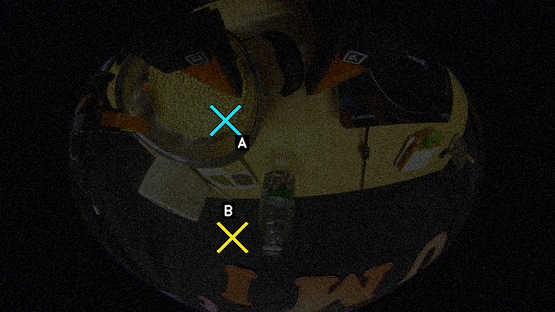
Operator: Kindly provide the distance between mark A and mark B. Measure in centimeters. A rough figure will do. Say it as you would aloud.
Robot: fifty-four centimetres
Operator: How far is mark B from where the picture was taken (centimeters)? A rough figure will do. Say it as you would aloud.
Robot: forty-six centimetres
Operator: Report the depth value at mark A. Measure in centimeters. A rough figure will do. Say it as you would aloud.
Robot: twenty centimetres
